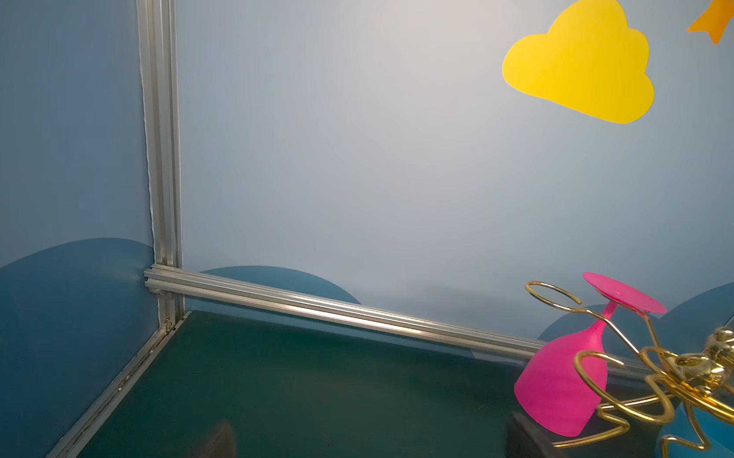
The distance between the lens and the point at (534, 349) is 593 millimetres.
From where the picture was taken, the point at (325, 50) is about 444 millimetres away.
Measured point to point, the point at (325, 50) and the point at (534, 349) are 638 millimetres apart.
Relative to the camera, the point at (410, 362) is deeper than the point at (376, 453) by 174 millimetres.
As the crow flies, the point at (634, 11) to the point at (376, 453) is 676 millimetres.
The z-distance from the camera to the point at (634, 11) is 442 millimetres.
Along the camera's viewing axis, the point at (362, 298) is 583 millimetres out.
